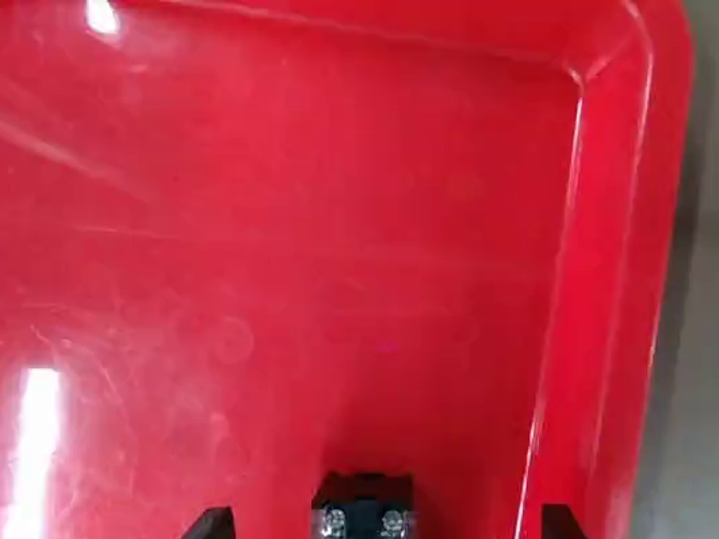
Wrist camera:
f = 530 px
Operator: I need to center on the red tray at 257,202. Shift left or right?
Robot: Left
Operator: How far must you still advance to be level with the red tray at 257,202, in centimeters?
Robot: 3.5 centimeters
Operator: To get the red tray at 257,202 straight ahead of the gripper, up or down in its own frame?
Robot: Up
